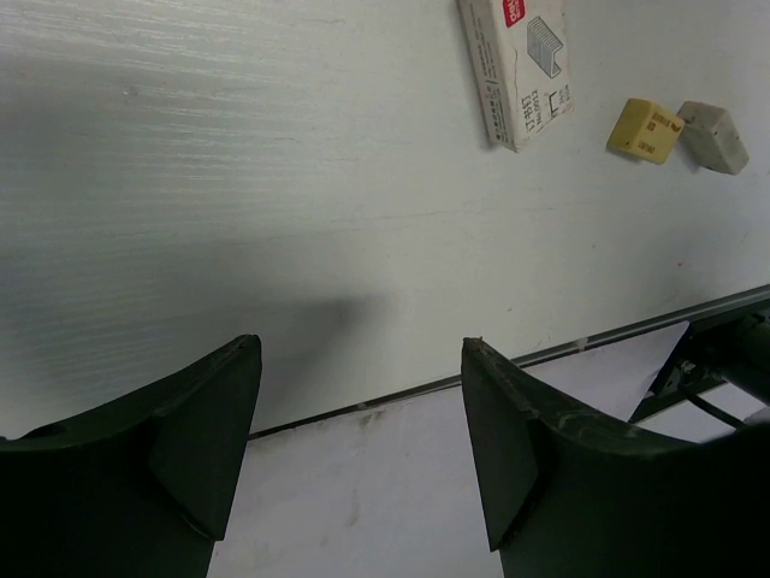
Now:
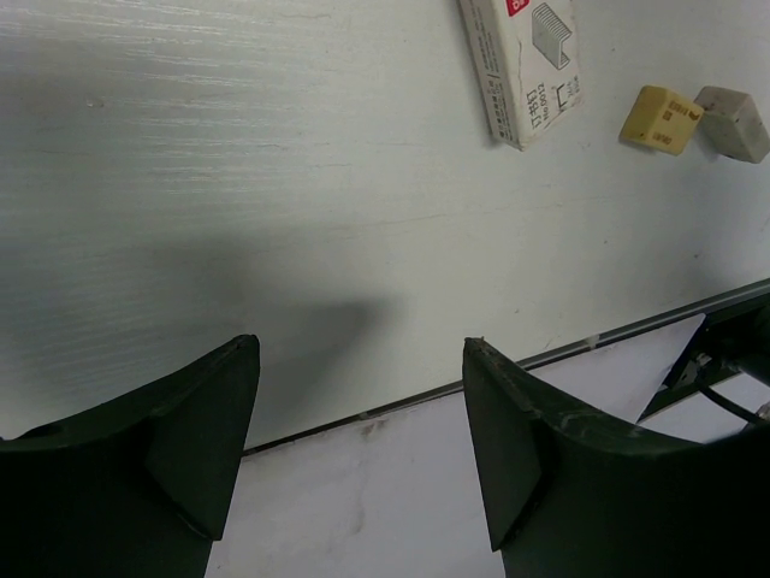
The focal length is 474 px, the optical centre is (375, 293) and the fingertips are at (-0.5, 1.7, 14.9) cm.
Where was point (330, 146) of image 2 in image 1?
[339, 141]
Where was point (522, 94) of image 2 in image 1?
[518, 99]
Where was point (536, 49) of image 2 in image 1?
[531, 58]
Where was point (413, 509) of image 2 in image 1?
[408, 504]
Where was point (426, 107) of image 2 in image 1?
[429, 109]
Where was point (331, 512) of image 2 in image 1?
[327, 502]
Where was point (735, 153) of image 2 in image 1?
[714, 165]
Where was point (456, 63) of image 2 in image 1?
[457, 69]
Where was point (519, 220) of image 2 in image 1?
[513, 220]
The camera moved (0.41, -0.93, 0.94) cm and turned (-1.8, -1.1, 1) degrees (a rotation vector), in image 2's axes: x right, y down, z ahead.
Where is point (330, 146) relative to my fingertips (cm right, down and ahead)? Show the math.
Same point in image 1: (339, 141)
Lens distortion: small
With the camera's turn undone = (339, 141) rotated by (1.8, 1.1, -1) degrees = (345, 125)
Shift in y = 125 − 146 = -21 px
Pixels from centre = 125 − 293 = -168 px
Depth = (focal length × move down − pixels from centre × move ahead) ÷ shift = (474 × (-0.93) − (-168) × 0.94) ÷ (-21) = (-440.82 − (-157.92)) ÷ (-21) = -282.9 ÷ (-21) = 13.5 cm
Right of the camera = (x − centre x) × depth ÷ focal length = (330 − 375) × 13.5 ÷ 474 = -1.3 cm
Down from the camera = (y − centre y) × depth ÷ focal length = (146 − 293) × 13.5 ÷ 474 = -4.2 cm
From the fingertips = (right, down, depth) − fingertips = (-1.3, -4.2, 13.5) − (-0.5, 1.7, 14.9) = (-0.8, -5.9, -1.4) cm
If I closed now, would that point be between the fingertips? no
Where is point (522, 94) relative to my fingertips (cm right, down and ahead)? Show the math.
Same point in image 1: (518, 99)
Lens distortion: small
With the camera's turn undone = (518, 99) rotated by (1.8, 1.1, -1) degrees = (526, 78)
Shift in y = 78 − 94 = -16 px
Pixels from centre = 78 − 293 = -215 px
Depth = (focal length × move down − pixels from centre × move ahead) ÷ shift = (474 × (-0.93) − (-215) × 0.94) ÷ (-16) = (-440.82 − (-202.1)) ÷ (-16) = -238.72 ÷ (-16) = 14.9 cm
Right of the camera = (x − centre x) × depth ÷ focal length = (522 − 375) × 14.9 ÷ 474 = 4.6 cm
Down from the camera = (y − centre y) × depth ÷ focal length = (94 − 293) × 14.9 ÷ 474 = -6.3 cm
From the fingertips = (right, down, depth) − fingertips = (4.6, -6.3, 14.9) − (-0.5, 1.7, 14.9) = (5.1, -8.0, 0.0) cm
If I closed now, would that point be between the fingertips? no
